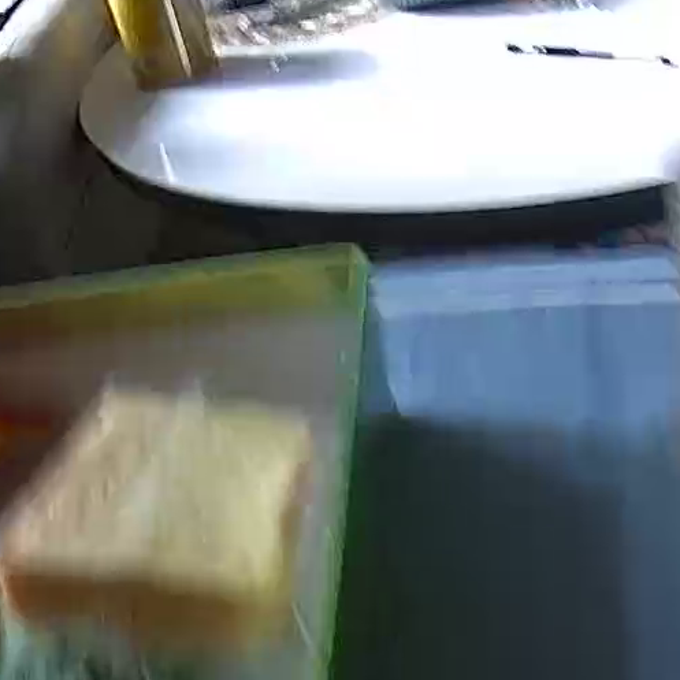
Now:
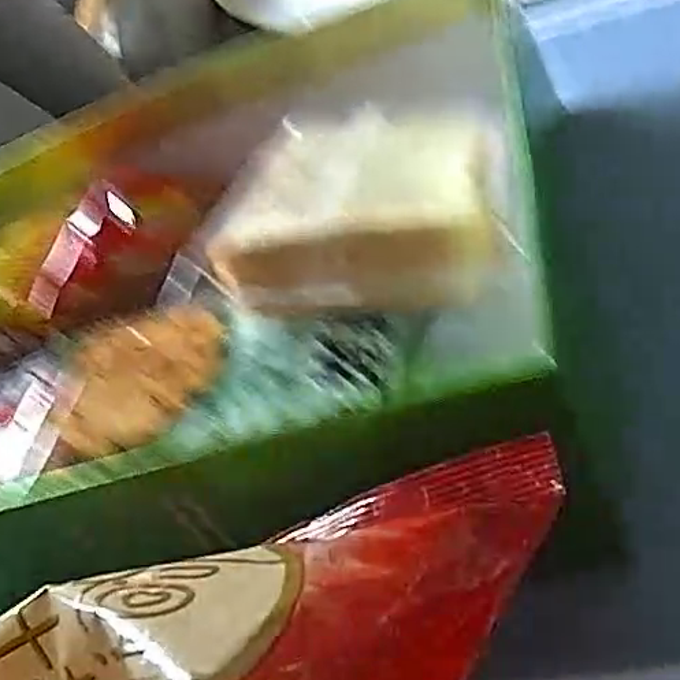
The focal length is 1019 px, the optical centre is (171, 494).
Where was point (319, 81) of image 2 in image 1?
[156, 335]
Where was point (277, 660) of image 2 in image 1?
out of view
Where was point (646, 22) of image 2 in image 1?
[507, 326]
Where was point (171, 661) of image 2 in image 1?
out of view
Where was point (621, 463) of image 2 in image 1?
out of view
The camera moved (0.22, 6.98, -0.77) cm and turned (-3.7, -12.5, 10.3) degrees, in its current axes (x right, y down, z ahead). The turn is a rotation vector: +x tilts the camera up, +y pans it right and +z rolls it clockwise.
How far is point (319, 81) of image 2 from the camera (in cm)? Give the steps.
Same point in image 1: (156, 335)
Lens distortion: too large to triangulate
Estimated depth ≈ 35.0 cm
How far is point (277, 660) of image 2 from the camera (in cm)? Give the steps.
Same point in image 1: out of view, so can't triangulate
Estimated depth ≈ 12.6 cm
